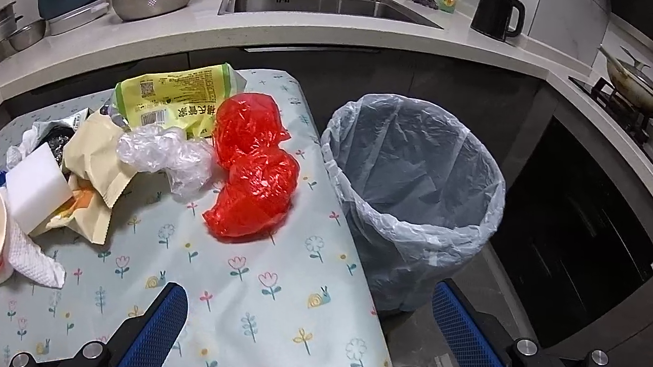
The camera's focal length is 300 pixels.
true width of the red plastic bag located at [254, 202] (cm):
5.7
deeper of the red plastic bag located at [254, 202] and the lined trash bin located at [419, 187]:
lined trash bin
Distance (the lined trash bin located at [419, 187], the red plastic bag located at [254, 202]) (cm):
35.8
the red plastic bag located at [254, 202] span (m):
0.087
